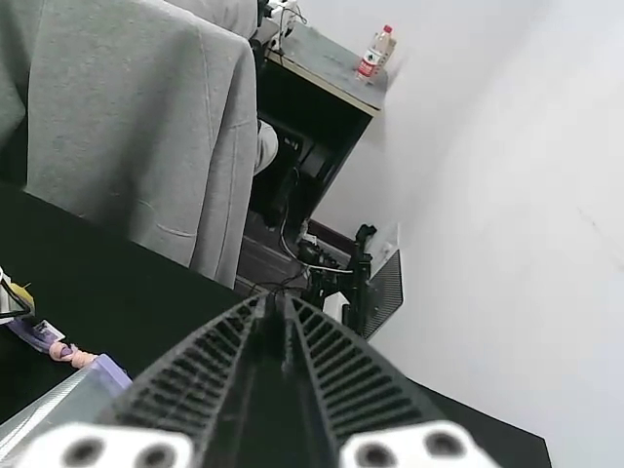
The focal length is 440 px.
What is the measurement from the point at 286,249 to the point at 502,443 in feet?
4.46

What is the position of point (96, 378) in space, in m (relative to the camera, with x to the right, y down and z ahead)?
(-0.197, 0.141, 0.416)

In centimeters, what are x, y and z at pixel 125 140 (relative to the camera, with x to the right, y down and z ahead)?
(-26.6, -12.9, 65.1)

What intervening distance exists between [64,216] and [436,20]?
1353mm

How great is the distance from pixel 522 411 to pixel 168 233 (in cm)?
64.8

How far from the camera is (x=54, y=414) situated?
0.38 metres

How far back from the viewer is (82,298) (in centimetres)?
47.9

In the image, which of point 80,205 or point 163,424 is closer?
point 163,424

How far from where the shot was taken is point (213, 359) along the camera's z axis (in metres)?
0.10

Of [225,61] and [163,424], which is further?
[225,61]

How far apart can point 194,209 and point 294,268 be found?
1.16m

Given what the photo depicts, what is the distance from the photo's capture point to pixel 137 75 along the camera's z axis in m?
0.60

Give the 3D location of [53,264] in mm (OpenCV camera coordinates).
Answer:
(-281, 40, 493)

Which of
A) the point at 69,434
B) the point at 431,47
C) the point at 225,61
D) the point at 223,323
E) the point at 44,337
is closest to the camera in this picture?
the point at 69,434

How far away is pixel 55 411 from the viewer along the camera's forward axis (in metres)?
0.38

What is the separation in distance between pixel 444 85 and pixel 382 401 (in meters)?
1.61

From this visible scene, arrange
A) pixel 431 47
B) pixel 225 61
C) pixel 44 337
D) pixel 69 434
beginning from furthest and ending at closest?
pixel 431 47 → pixel 225 61 → pixel 44 337 → pixel 69 434

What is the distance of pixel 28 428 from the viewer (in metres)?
0.36

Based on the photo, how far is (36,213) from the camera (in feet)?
1.75

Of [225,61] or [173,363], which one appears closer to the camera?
[173,363]

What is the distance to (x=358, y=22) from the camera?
1544 millimetres

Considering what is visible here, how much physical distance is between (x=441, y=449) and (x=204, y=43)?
2.008 ft

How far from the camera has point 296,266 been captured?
1852 mm
